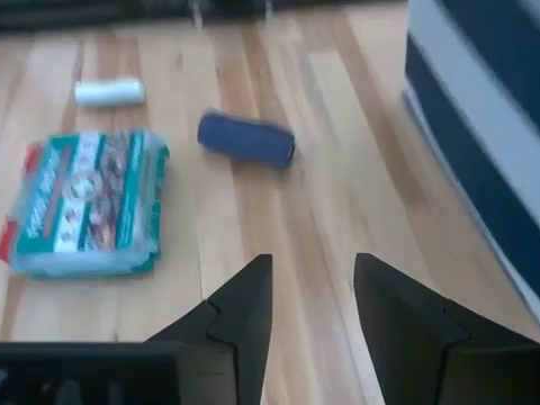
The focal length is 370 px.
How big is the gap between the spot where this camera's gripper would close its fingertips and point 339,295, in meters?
0.248

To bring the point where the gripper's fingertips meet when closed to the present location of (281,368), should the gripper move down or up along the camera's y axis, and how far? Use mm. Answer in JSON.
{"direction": "down", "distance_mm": 122}

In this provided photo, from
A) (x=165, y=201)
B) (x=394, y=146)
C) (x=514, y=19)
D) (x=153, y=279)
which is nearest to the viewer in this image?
(x=514, y=19)

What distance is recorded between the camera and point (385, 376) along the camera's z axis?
0.268 ft

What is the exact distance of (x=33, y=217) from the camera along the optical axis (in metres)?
0.328

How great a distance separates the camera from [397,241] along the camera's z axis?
37.1cm

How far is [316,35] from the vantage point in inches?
21.49

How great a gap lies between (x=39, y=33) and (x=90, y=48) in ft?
0.295

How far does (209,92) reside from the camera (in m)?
0.480

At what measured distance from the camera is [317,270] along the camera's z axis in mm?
355

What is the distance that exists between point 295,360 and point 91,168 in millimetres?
260

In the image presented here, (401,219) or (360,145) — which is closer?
(401,219)

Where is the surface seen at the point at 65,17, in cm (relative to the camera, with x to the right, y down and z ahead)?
(-29.8, -27.0, 53.8)

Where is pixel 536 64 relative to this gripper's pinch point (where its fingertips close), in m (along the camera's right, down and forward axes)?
(0.151, -0.104, 0.111)

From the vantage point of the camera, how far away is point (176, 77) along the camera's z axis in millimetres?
496

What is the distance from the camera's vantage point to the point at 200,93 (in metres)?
0.479

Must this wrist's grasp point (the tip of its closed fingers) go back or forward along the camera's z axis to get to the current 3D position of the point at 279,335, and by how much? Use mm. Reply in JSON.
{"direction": "forward", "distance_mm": 214}

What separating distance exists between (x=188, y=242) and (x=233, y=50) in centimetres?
30.5

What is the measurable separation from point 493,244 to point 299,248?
19.6 cm

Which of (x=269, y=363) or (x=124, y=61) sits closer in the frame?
(x=269, y=363)

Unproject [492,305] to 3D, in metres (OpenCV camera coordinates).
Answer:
(0.211, 0.098, 0.338)

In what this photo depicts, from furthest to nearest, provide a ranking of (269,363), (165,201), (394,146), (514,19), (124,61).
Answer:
(124,61)
(394,146)
(165,201)
(269,363)
(514,19)

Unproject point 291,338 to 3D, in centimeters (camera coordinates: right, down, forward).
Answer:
(2.0, 12.0, 32.2)

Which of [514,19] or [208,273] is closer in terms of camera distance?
[514,19]

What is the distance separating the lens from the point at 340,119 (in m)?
0.458

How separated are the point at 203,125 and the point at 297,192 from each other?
12.8 cm

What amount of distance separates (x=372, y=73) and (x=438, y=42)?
16.4cm
